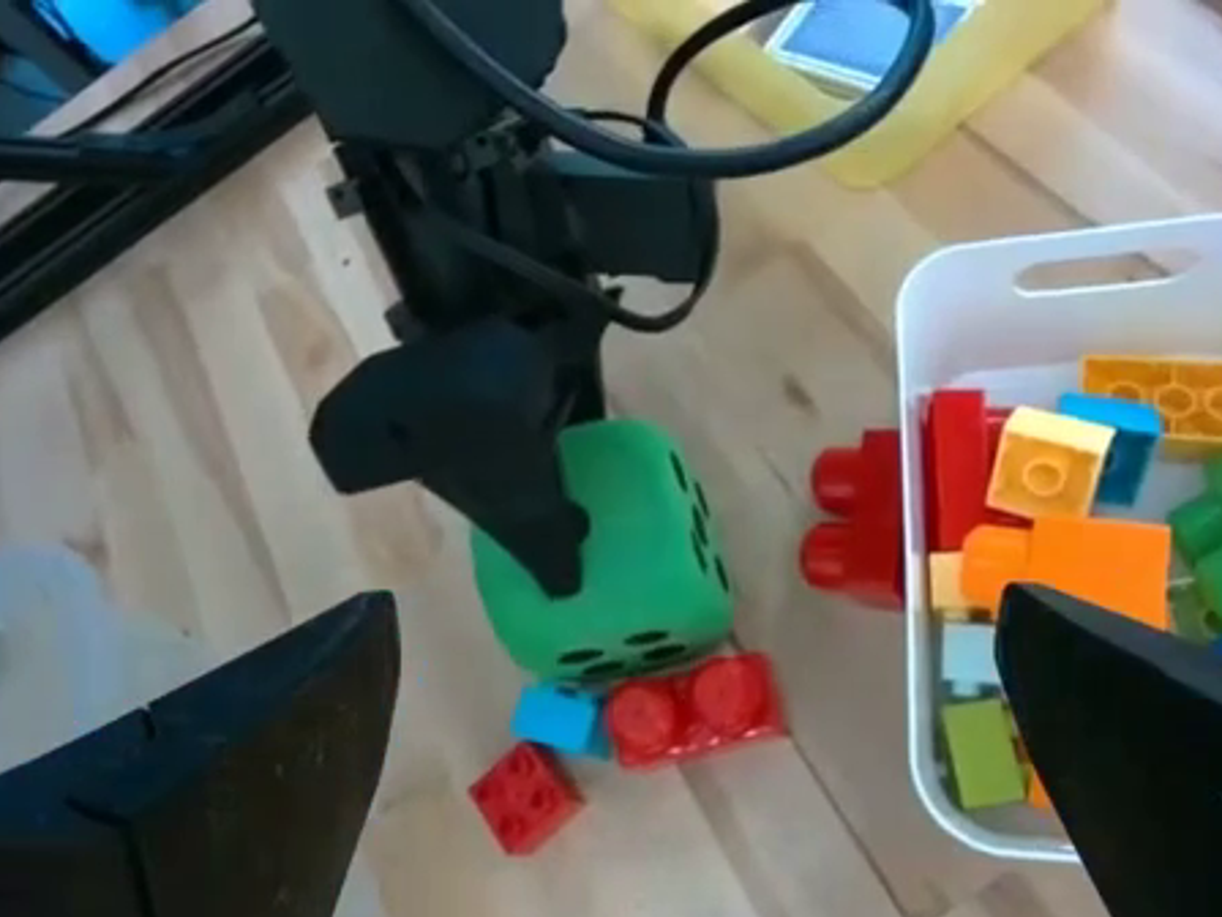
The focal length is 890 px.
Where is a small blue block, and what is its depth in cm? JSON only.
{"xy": [555, 716], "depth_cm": 34.0}
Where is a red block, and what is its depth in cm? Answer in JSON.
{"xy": [691, 713], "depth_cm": 32.8}
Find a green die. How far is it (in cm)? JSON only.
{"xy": [598, 579], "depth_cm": 30.7}
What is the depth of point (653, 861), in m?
0.339
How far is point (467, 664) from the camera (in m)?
0.394
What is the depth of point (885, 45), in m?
0.425
